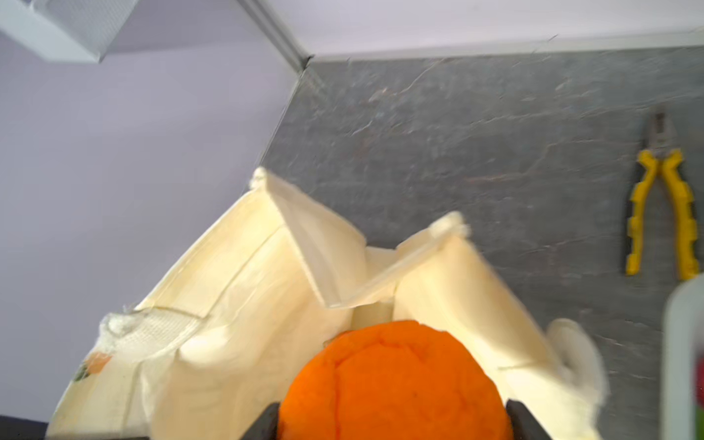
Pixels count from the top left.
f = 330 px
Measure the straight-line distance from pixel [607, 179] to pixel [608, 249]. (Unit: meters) 0.075 m
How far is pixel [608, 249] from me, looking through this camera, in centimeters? 30.7 cm
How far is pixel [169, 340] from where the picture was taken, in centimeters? 18.5 cm
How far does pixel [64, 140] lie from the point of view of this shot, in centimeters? 50.8 cm
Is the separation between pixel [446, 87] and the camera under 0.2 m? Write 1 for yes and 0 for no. 0
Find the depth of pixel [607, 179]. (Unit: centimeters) 33.2 cm
